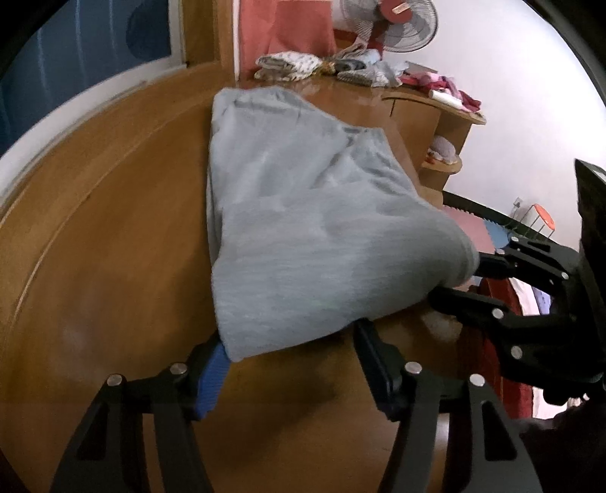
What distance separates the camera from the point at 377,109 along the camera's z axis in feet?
1.30

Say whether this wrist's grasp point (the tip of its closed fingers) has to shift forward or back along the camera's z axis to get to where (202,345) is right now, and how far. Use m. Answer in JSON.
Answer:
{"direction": "back", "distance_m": 0.038}

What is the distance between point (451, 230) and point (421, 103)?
0.84 m

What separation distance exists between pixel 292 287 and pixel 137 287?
12.4 centimetres

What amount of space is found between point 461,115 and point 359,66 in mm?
475

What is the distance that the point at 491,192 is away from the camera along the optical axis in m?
1.17

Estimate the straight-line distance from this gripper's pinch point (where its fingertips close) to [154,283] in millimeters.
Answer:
107

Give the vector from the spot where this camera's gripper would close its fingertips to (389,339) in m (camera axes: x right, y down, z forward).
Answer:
(0.059, 0.014, 0.002)

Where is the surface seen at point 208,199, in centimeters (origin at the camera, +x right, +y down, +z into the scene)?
(-7.8, -5.5, 19.1)

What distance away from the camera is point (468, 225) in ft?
4.14

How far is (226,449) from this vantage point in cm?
9.1

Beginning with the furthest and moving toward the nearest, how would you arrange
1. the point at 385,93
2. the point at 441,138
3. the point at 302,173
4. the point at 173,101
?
the point at 441,138, the point at 385,93, the point at 173,101, the point at 302,173

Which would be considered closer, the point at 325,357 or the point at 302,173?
the point at 325,357

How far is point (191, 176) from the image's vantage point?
22.2 cm

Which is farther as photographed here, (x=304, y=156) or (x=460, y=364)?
(x=304, y=156)

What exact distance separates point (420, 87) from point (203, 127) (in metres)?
0.95

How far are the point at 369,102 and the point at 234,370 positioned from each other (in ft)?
1.88

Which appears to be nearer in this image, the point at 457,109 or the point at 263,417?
the point at 263,417

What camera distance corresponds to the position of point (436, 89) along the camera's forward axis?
2.106 feet

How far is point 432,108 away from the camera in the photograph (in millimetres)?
641

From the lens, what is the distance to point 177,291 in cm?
14.6

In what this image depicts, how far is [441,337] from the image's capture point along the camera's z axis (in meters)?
0.13

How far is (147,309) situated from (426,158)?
47.46 inches

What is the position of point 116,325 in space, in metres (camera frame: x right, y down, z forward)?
(-0.130, 0.045, 0.127)

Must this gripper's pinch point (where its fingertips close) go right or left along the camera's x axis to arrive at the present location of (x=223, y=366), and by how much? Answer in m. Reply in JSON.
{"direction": "left", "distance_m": 0.033}

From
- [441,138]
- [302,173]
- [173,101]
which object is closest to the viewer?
[302,173]

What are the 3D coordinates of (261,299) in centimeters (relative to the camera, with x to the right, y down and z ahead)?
(-1.6, 1.7, 10.6)
